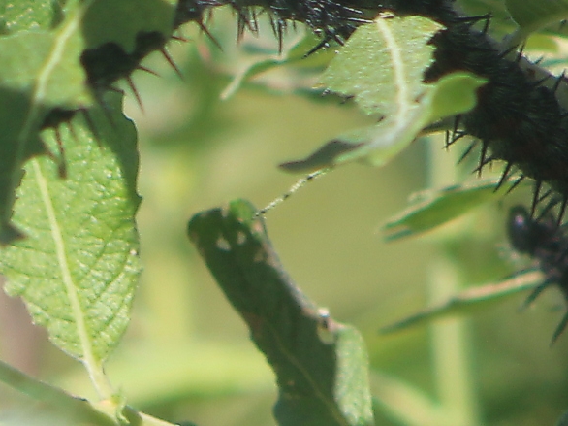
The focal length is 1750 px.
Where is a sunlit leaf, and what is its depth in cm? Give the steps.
Location: (79, 236)
Endpoints: (68, 352), (91, 111)
Apparent size = sqrt((91 - 68)**2 + (352 - 111)**2) = 242 px
Actual size ~ 2.6 cm
Distance from the camera = focal length * actual size / apparent size = 1750 * 2.6 / 242 = 18.8 cm
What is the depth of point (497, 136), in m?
0.18
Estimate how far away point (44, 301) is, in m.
0.18
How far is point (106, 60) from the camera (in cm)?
15.5
